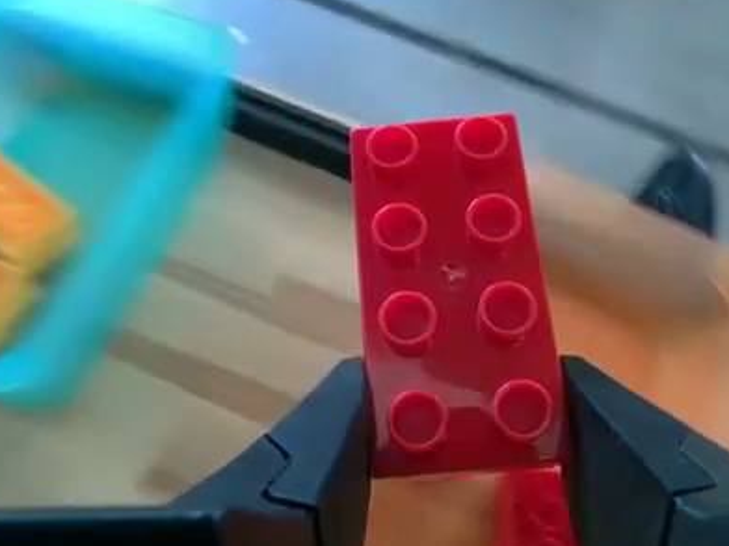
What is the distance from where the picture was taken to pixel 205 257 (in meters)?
0.30

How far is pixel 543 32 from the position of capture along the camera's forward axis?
1.62 meters

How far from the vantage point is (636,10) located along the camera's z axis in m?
1.73

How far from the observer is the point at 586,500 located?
8.0cm

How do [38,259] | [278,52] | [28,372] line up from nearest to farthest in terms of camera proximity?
[28,372] → [38,259] → [278,52]

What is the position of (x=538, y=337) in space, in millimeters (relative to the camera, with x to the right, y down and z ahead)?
(28, 10, 95)

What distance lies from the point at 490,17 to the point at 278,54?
1.981 feet

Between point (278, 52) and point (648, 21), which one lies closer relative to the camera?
point (278, 52)

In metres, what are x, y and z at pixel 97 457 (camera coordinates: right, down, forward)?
(-0.106, 0.074, 0.245)

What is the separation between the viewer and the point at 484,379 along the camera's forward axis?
0.09 m

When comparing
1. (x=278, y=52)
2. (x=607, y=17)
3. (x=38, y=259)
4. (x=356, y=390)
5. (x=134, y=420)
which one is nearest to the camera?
(x=356, y=390)

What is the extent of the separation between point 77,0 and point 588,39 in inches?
62.95

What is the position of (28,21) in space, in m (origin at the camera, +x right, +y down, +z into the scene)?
(-0.171, -0.129, 0.321)

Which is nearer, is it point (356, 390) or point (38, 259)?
point (356, 390)

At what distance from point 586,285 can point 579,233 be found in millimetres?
36

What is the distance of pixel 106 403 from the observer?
0.845 ft

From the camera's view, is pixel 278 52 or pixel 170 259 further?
pixel 278 52

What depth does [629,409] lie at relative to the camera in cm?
8.1

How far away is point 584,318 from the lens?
30.3cm

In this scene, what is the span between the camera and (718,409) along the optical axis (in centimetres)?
23.3

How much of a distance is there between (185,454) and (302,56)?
1.34 m

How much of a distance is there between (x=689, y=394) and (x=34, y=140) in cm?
35.5

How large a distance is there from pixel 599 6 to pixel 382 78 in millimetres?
762
